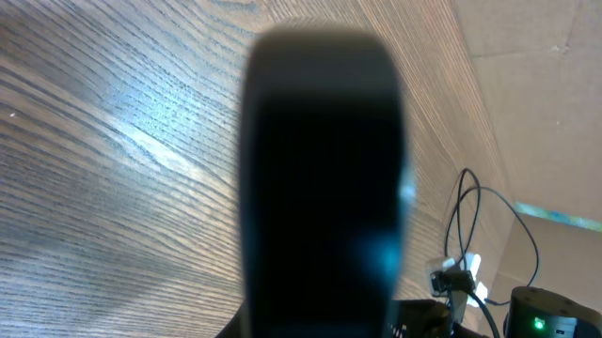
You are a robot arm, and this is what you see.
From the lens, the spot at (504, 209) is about 879 millimeters away.
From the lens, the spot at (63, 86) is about 157 millimeters away.
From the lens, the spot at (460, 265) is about 670 millimeters away.
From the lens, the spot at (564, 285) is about 858 millimeters away.
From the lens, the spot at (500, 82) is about 534 millimeters away.
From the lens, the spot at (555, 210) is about 897 millimeters away.
